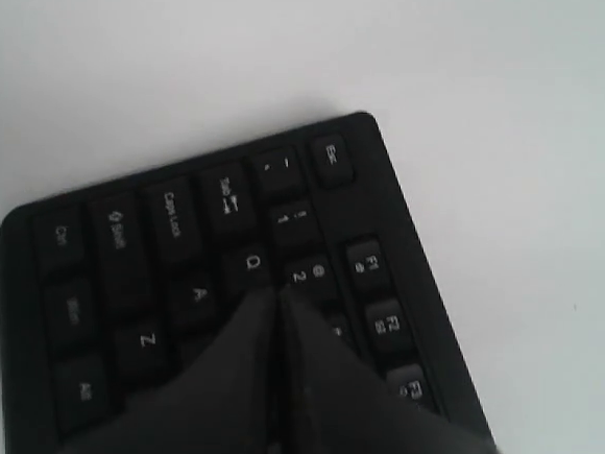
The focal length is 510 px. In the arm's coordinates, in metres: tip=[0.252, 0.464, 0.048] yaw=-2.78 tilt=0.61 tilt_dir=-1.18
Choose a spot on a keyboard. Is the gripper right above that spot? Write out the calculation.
Keyboard: at (172, 222)
Where the gripper would land: (275, 347)
Offset right in the picture: about -0.035 m
Offset up in the picture: about 0.040 m
Picture right, in the arm's axes = (cos(yaw), sin(yaw)) = (cos(-2.78), sin(-2.78)) = (-0.935, -0.354)
Picture up, in the arm's axes = (-sin(yaw), cos(yaw)) = (0.354, -0.935)
Move = offset right * picture right + offset up * picture up = -0.035 * (-0.935, -0.354) + 0.040 * (0.354, -0.935) = (0.047, -0.025) m
Goal = tip + move = (0.252, 0.464) + (0.047, -0.025) = (0.299, 0.439) m
Length of the move = sqrt(0.047^2 + (-0.025)^2) = 0.053 m
Lined up (within 0.02 m)? 0.053 >= 0.02, so no
